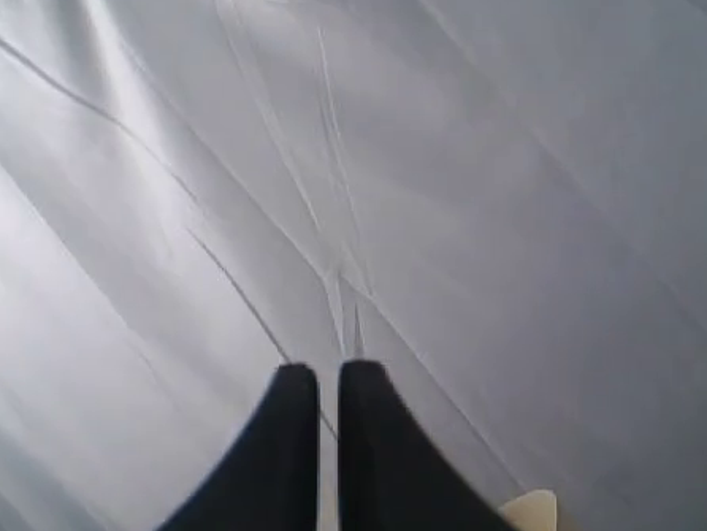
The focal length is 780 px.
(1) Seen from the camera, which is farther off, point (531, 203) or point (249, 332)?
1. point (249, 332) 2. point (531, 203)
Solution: 1
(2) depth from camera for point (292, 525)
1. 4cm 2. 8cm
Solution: 2
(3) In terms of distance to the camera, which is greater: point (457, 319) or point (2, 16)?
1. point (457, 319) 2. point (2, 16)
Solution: 2
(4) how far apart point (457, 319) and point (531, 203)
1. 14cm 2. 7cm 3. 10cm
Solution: 1
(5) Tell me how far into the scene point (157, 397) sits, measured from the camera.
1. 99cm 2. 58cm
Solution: 1
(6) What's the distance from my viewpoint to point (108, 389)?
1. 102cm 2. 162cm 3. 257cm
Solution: 1
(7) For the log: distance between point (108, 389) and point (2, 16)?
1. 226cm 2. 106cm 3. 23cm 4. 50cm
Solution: 4
